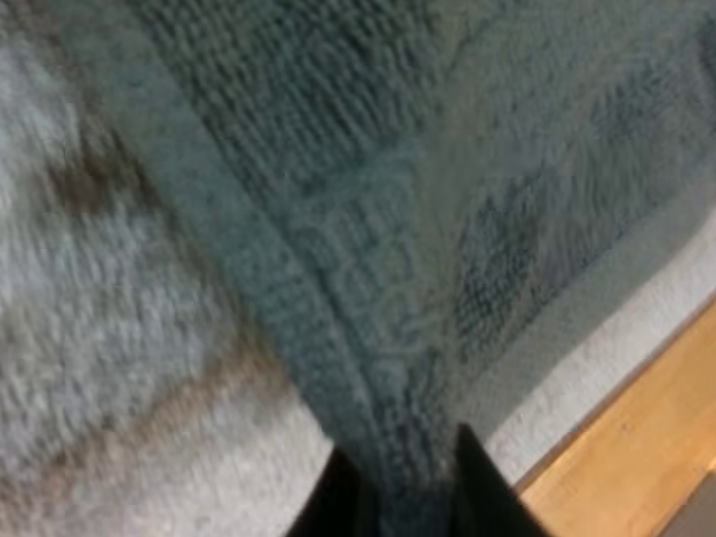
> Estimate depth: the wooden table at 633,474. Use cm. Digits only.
27.2
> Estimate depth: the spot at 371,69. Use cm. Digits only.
10.7
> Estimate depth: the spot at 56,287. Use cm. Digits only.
10.8
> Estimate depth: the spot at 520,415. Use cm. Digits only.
17.4
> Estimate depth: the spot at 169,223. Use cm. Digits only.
10.0
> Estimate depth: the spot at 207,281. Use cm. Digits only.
10.7
